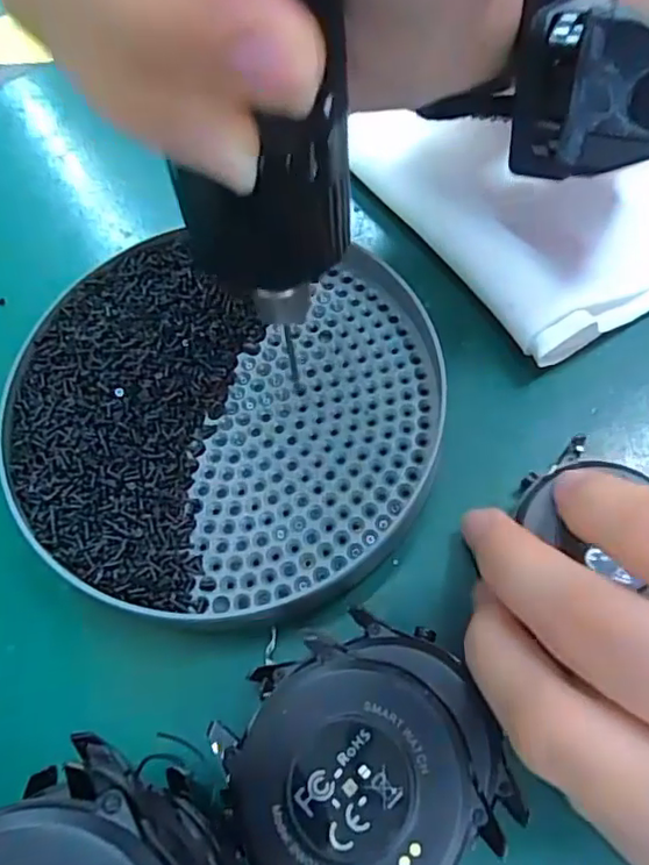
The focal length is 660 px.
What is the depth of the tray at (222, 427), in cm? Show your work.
Edge pixels: (0, 427), (443, 427)
Actual size ≈ 12.0 cm
Size in the image = 443 − 0 = 443 px
Depth = focal length × actual size / size in the image = 660 × 12.0 / 443 = 17.9 cm
